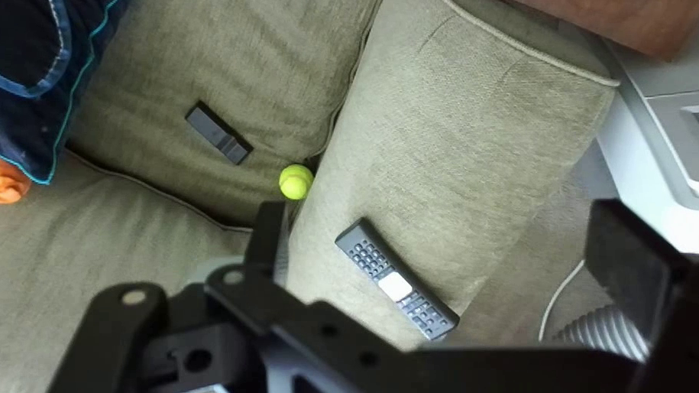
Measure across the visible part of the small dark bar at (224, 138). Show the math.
Actual size ≈ 12.5 cm
Edge pixels: (191, 108), (245, 158)
Size in pixels = sqrt((245 - 191)^2 + (158 - 108)^2) = 74 px
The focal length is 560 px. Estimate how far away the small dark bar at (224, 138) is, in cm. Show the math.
Depth = focal length * actual size / size in pixels = 560 * 12.5 / 74 = 94.6 cm
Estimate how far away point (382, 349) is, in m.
0.09
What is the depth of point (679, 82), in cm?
63.9
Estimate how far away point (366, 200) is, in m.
0.73
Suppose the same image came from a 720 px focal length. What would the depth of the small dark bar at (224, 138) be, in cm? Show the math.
Depth = focal length * actual size / size in pixels = 720 * 12.5 / 74 = 121.6 cm
